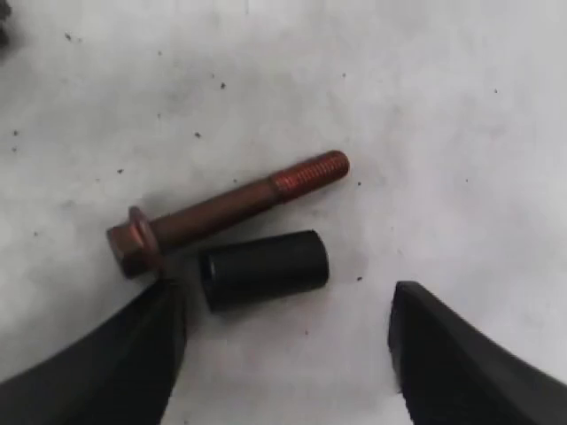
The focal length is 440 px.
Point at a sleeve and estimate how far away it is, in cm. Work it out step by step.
Position in the image: (263, 268)
Edge pixels: (201, 282), (328, 259)
Apparent span = √((328 - 201)² + (282 - 259)²) = 129 px
Actual span ≈ 3.7 cm
Depth = focal length × actual span / apparent span = 440 × 3.7 / 129 = 12.6 cm
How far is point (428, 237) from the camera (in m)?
0.16
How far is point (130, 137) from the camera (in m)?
0.13
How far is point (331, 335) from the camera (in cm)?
14.6
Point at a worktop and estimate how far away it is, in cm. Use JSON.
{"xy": [443, 106], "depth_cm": 16.6}
